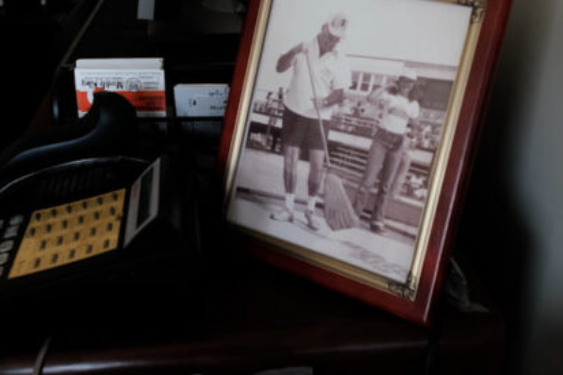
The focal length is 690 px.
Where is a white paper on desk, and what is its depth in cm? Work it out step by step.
Location: (123, 83)
Opposite edges: (75, 77), (164, 87)
Size in pixels = sqrt((164 - 75)^2 + (87 - 77)^2) = 90 px
Real size ≈ 9.4 cm
Depth = focal length * real size / size in pixels = 690 * 9.4 / 90 = 72.1 cm
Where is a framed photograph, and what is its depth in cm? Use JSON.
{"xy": [359, 120], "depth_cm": 56.6}
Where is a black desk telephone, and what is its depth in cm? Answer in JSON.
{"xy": [56, 221], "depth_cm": 57.2}
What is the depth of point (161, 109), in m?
0.750
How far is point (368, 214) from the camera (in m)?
0.562
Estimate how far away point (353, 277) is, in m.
0.570
